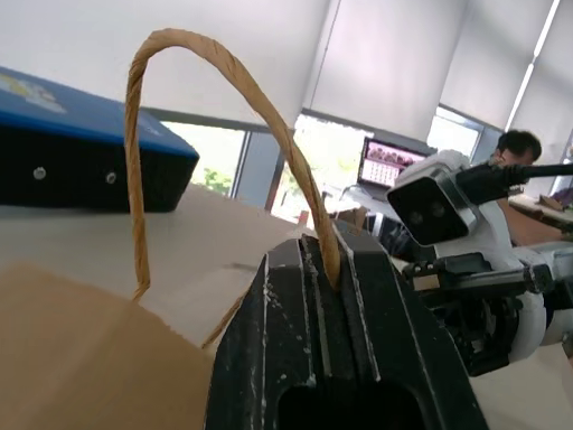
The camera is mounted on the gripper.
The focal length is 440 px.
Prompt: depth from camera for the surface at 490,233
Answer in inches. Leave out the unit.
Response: 10.2

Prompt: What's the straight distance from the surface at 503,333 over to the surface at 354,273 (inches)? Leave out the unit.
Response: 8.9

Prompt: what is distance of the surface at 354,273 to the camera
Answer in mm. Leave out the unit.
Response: 69

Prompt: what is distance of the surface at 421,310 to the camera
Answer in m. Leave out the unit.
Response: 0.065

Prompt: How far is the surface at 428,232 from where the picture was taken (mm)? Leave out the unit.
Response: 275

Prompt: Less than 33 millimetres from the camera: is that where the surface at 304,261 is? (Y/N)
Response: N

